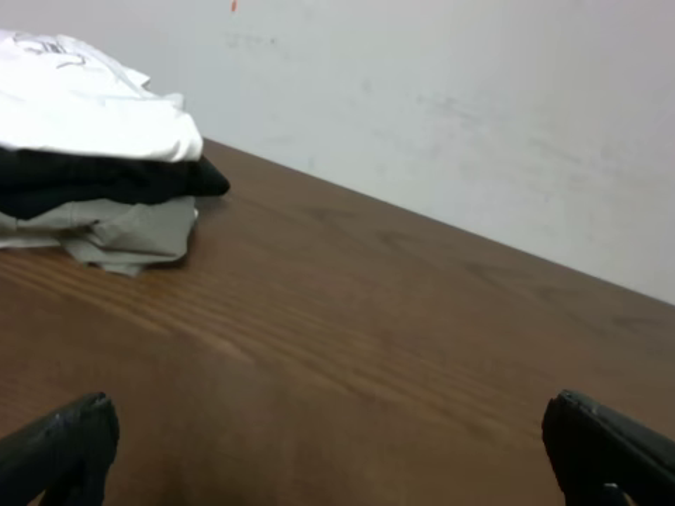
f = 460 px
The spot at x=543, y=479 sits 0.316 m from the camera.
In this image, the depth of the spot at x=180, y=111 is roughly 0.354 m.
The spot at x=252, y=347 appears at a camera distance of 0.328 m.
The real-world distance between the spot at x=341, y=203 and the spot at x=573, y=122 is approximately 0.292 m.
